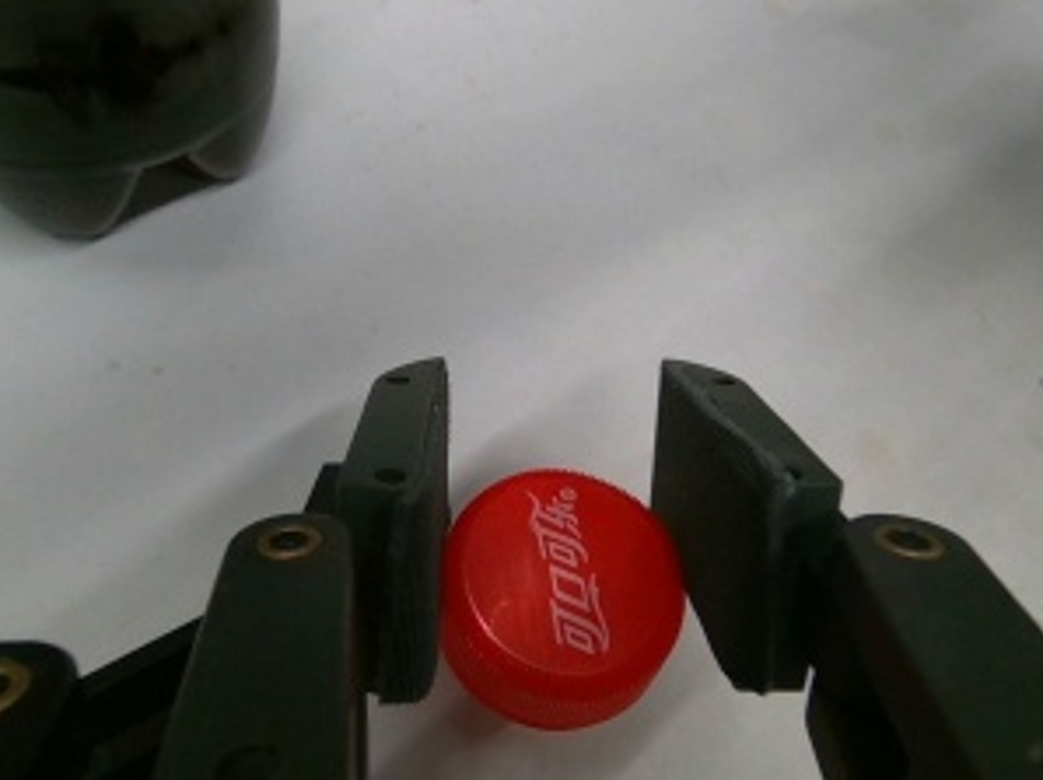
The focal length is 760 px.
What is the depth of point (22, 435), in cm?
10.3
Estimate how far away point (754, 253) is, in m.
0.15
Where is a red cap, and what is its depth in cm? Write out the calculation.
Pixel: (565, 603)
Edge pixels: (563, 473), (563, 729)
Size in the image = 729 − 473 = 256 px
Real size ≈ 2.9 cm
Distance = focal length × real size ÷ size in the image = 760 × 2.9 ÷ 256 = 8.6 cm
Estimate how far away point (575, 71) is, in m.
0.16
